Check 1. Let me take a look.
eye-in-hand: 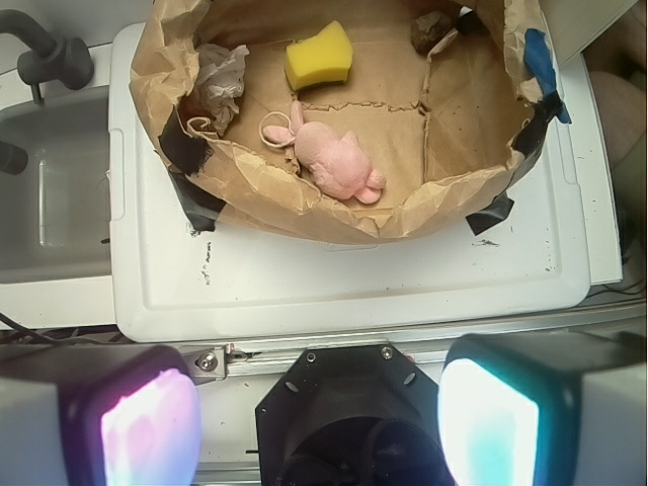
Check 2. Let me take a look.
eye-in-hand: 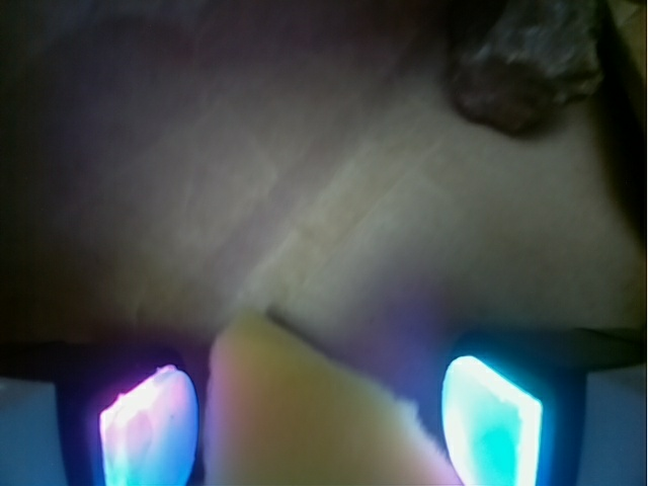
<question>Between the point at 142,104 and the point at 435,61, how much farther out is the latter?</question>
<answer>It's 0.02 meters farther away.</answer>
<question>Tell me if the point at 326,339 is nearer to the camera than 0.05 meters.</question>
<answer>No.</answer>
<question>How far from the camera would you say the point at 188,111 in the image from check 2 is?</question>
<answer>0.06 meters or so.</answer>
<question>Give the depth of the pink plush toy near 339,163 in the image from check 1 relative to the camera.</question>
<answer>0.24 meters.</answer>
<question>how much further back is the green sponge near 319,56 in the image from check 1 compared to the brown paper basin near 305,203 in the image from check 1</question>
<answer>0.10 meters.</answer>
